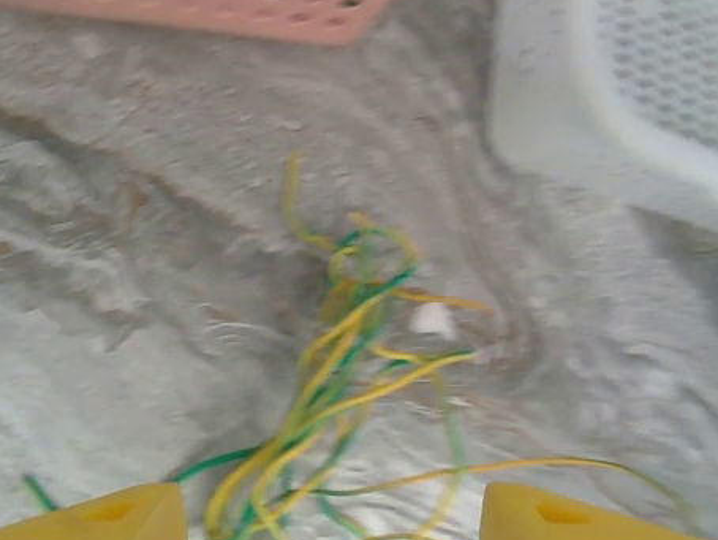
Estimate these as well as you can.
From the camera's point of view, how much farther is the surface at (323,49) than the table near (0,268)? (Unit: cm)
by 7 cm
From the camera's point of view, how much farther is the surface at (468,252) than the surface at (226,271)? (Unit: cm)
by 5 cm
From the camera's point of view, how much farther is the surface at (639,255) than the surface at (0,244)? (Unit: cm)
by 12 cm
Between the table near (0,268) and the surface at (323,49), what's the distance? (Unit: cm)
approx 16 cm
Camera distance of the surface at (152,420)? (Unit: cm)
The surface at (152,420) sits about 22 cm away.
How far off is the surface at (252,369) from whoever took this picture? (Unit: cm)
About 24 cm.
